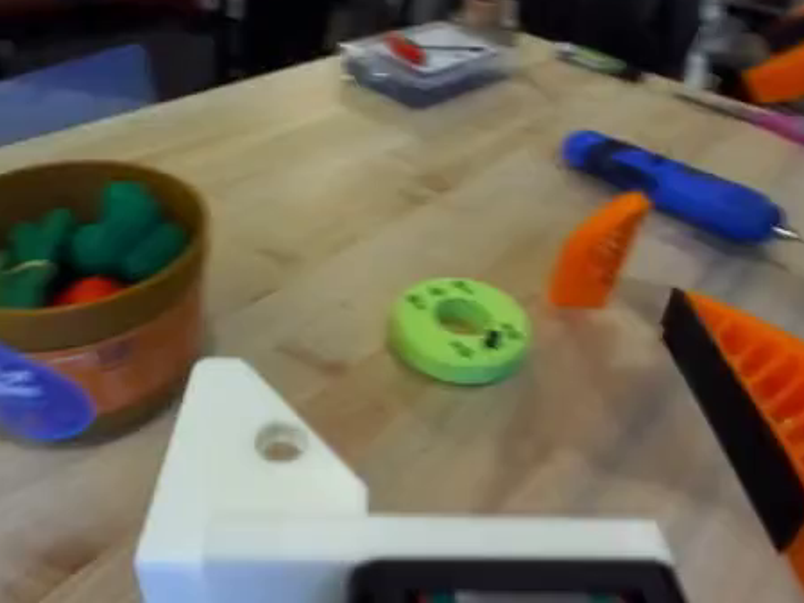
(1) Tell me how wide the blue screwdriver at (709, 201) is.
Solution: 0.045 m
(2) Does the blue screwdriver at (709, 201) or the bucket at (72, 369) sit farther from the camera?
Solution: the blue screwdriver
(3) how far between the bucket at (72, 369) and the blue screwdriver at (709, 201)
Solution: 0.508 m
